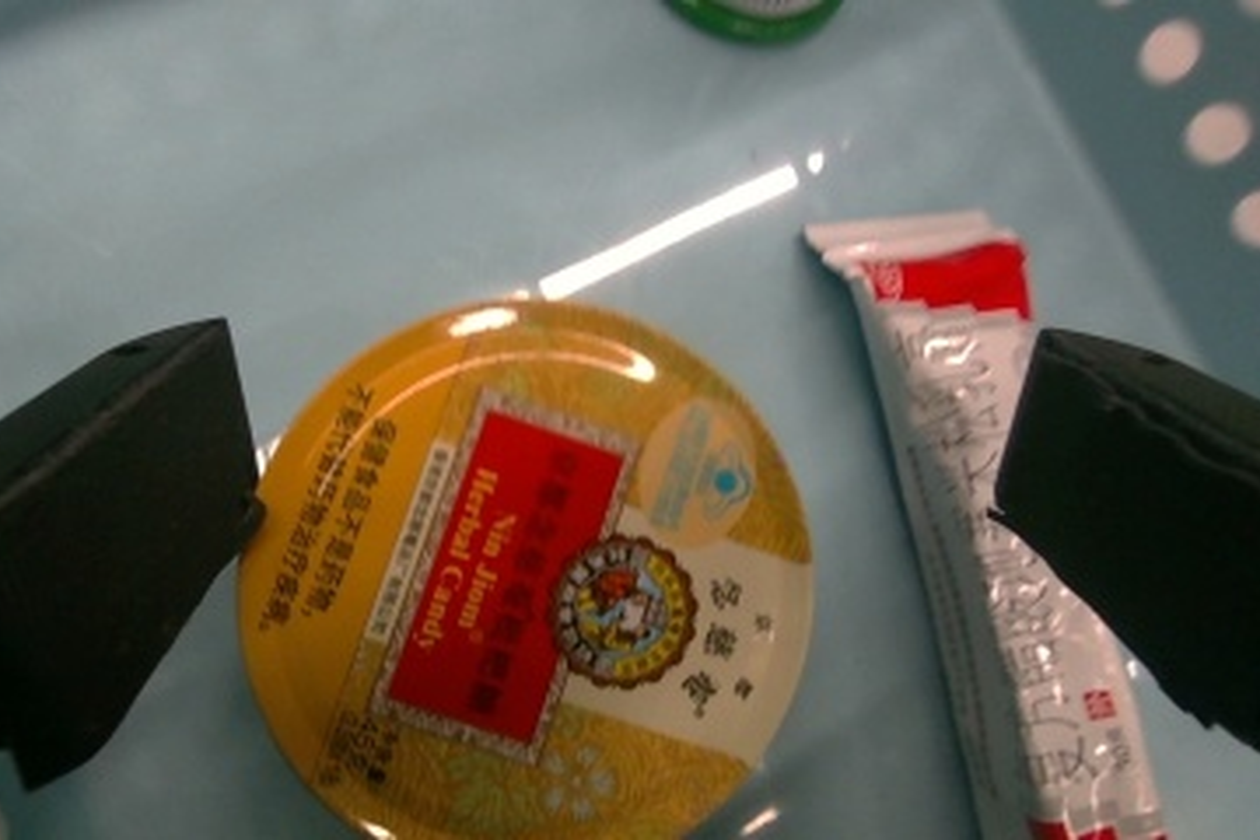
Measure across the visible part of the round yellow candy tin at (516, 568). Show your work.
Actual size ≈ 7.0 cm
Opposite edges: (243, 568), (810, 568)
Size in the image = 810 - 243 = 567 px
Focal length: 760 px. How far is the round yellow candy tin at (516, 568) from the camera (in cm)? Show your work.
Distance = focal length * actual size / size in the image = 760 * 7.0 / 567 = 9.4 cm
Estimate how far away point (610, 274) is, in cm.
12.3
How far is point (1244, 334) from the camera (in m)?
0.124
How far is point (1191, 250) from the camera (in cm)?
12.6
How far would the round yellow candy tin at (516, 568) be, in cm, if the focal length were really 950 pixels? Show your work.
Distance = focal length * actual size / size in the image = 950 * 7.0 / 567 = 11.7 cm
